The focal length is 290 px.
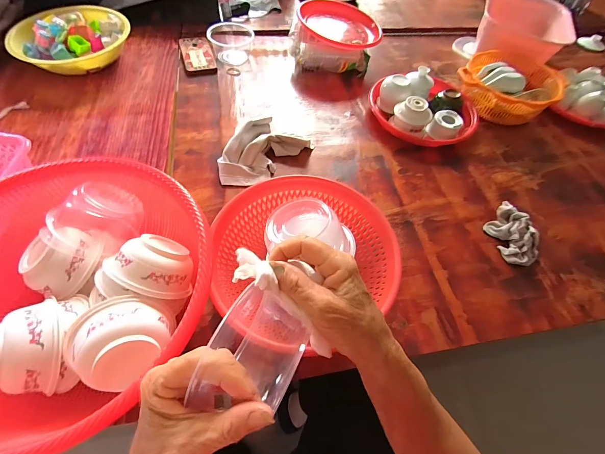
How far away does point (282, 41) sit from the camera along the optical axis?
2.801 feet

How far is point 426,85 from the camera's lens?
2.266 ft

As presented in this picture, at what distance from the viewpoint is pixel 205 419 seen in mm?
196

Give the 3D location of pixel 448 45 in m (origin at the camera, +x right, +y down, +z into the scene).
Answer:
(0.445, -0.554, 0.899)

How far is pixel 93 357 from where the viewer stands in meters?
0.303

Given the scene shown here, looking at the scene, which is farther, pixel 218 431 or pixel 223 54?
pixel 223 54

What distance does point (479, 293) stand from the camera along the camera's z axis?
18.78 inches

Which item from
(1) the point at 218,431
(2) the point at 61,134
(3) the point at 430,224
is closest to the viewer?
(1) the point at 218,431

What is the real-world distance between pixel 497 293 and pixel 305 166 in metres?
0.408

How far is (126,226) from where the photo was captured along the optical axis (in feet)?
1.443

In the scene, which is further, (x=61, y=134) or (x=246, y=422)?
(x=61, y=134)

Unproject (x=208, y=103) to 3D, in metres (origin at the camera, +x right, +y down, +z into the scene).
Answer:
(-0.218, -0.288, 0.687)

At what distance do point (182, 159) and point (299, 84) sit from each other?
0.369 m

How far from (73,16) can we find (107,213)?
0.625 metres

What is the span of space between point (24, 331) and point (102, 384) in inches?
4.31

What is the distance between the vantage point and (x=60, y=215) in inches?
15.49

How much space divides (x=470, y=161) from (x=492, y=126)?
0.481 feet

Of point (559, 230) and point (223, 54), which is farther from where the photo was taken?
point (223, 54)

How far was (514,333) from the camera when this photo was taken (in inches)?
18.10

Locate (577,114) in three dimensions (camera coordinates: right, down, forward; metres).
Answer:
(0.670, -0.275, 0.718)

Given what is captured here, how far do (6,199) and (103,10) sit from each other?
2.029 feet

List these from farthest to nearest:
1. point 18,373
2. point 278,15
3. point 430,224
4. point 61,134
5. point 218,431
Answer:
point 278,15 > point 61,134 > point 430,224 > point 18,373 > point 218,431

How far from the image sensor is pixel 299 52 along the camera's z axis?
2.540ft
